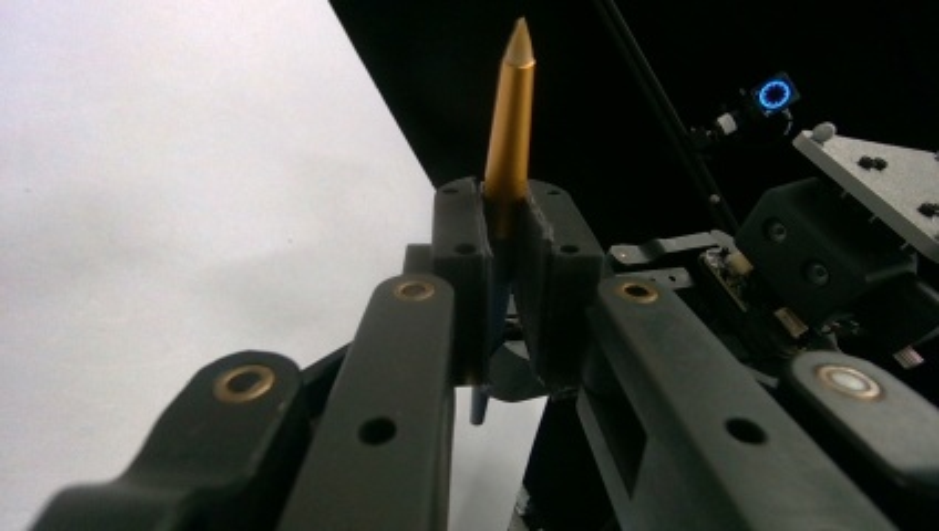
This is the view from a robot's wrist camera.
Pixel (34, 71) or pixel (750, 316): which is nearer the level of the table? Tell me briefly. Pixel (34, 71) is lower.
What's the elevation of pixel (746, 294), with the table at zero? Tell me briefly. Its height is 0.174 m.
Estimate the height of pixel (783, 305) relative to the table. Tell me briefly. It's 0.182 m up.
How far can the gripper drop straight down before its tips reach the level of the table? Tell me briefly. The drop is 0.122 m.
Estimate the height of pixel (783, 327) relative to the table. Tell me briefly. It's 0.178 m up.
